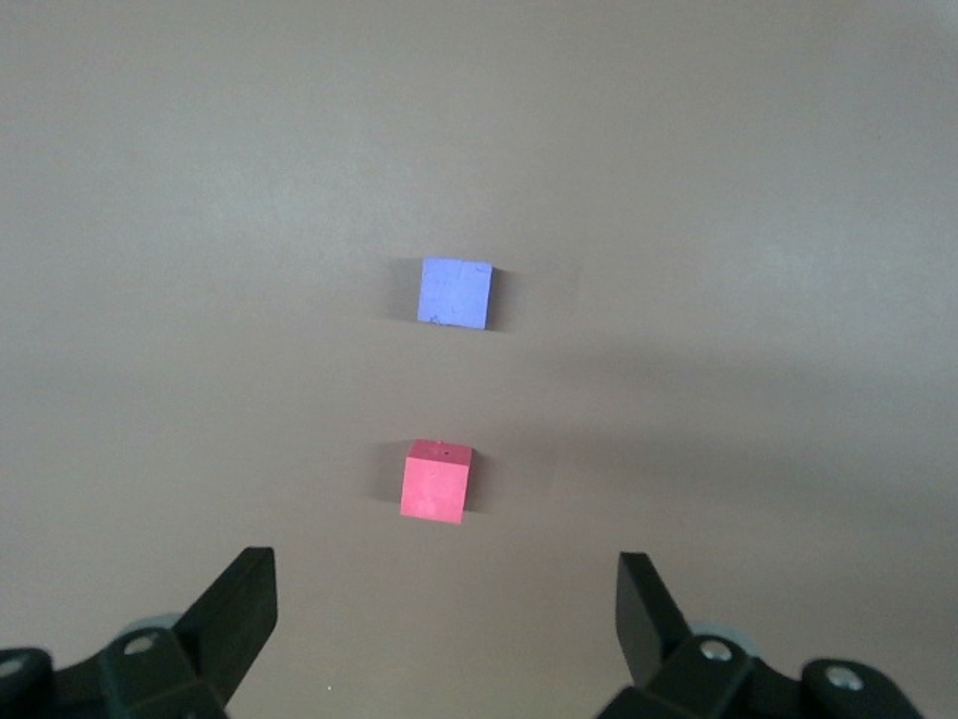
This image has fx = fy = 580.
Operator: left or right for the pinkish-red cube @ 436,481
A: left
B: right
Robot: A: left
Operator: Fingertips to the purple-blue cube @ 457,291: how far?
A: 15.0 inches
B: 7.0 inches
Robot: A: 15.0 inches
Operator: How far ahead along the tool axis is the pinkish-red cube @ 436,481 from the TCP?
A: 85.5 inches
B: 15.0 inches
C: 47.8 inches
D: 26.8 inches
Robot: B: 15.0 inches
